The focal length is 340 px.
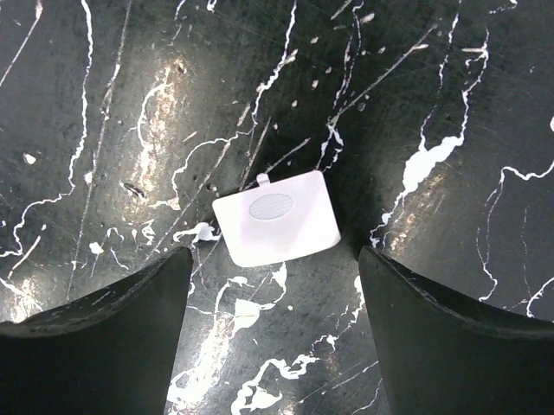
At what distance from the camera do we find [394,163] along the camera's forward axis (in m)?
0.136

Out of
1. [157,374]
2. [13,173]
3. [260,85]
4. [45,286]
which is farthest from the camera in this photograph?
[45,286]

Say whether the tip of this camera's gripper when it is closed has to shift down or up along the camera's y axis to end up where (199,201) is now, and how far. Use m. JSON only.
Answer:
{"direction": "up", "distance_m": 0.023}

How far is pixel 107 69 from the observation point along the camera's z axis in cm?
13.2

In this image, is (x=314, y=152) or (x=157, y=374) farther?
(x=314, y=152)

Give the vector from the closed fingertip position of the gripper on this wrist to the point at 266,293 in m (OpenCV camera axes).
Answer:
(-0.005, 0.021, 0.016)

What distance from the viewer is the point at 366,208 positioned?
144 millimetres

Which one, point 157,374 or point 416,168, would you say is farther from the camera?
point 416,168

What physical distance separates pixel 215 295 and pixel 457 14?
0.153 metres

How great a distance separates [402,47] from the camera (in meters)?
0.120

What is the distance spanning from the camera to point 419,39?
0.388 ft

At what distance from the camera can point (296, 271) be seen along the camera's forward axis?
0.159 metres

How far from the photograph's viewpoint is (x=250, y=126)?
135mm

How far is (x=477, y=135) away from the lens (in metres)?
0.129

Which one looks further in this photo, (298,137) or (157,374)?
(298,137)

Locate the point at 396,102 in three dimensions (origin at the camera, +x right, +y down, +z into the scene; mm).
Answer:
(43, -41, 127)

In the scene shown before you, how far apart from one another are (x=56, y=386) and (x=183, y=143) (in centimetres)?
10.0

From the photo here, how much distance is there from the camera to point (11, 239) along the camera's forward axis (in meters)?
0.167

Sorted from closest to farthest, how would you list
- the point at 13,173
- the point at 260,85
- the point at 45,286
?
the point at 260,85 < the point at 13,173 < the point at 45,286

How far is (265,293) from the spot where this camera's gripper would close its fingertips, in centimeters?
2.7

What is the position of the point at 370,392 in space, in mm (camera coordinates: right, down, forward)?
(50, 100, 185)

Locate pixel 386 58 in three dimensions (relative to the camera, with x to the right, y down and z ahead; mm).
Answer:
(38, -55, 122)

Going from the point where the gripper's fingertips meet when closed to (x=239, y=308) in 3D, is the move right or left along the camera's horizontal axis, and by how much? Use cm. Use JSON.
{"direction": "left", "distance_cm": 1.9}

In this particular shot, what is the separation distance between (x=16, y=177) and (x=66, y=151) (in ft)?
0.099

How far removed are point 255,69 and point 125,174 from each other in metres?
0.072

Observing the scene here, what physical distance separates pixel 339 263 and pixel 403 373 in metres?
0.063

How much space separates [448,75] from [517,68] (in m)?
0.023
